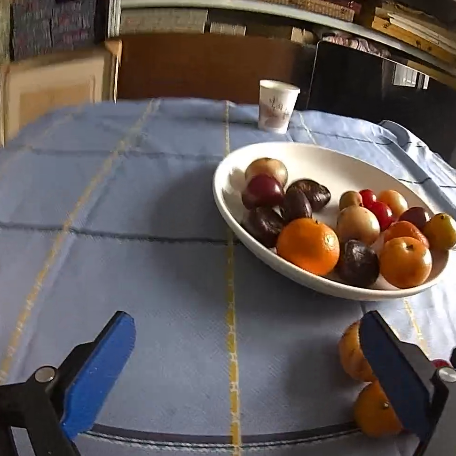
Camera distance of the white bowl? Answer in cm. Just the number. 37.3
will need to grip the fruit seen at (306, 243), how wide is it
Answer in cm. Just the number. 4.6
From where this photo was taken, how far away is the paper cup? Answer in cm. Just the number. 44.9
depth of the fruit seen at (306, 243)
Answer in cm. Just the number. 19.8
